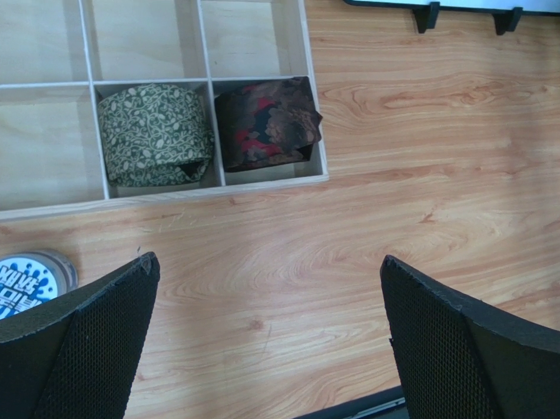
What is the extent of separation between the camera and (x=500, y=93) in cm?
55.8

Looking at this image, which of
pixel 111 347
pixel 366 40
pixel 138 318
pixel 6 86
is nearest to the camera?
pixel 111 347

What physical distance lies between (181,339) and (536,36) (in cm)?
66.2

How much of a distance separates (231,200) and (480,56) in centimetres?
41.6

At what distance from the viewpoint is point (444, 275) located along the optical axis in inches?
20.18

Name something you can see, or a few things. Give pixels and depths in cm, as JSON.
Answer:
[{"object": "twelve-cell wooden tray", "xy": [153, 197], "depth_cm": 35.5}]

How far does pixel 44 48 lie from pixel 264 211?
280 millimetres

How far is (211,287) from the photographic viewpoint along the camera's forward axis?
417mm

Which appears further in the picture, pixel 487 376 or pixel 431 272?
pixel 431 272

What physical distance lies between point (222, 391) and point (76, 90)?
34.2cm

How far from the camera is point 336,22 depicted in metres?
0.481

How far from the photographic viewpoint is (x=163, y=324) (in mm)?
399

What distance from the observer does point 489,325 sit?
8.3 centimetres

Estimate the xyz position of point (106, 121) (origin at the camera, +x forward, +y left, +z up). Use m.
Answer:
(0.329, 0.151, 0.077)

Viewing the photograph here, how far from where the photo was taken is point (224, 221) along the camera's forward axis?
0.425 m

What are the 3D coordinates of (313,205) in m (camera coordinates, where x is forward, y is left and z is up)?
(0.459, -0.040, 0.004)

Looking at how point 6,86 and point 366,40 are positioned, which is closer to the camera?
point 6,86

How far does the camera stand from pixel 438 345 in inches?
3.82
